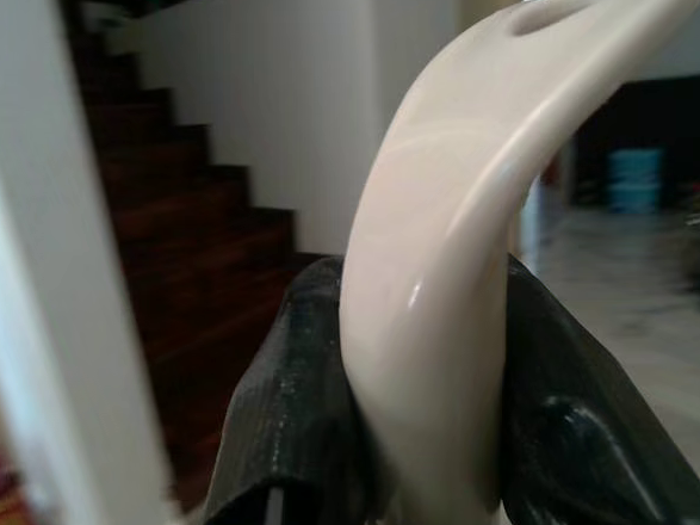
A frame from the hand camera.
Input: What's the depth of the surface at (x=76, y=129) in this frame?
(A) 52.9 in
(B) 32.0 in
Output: B
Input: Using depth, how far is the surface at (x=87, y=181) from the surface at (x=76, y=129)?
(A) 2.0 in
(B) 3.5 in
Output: B
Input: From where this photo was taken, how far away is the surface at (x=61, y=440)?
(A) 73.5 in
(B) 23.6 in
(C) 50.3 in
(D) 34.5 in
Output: D
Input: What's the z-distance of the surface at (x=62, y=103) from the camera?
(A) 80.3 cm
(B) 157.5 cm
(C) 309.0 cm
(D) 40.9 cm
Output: A
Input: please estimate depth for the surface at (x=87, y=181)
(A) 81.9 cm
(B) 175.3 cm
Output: A
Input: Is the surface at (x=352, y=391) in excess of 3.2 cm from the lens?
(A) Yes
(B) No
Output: A
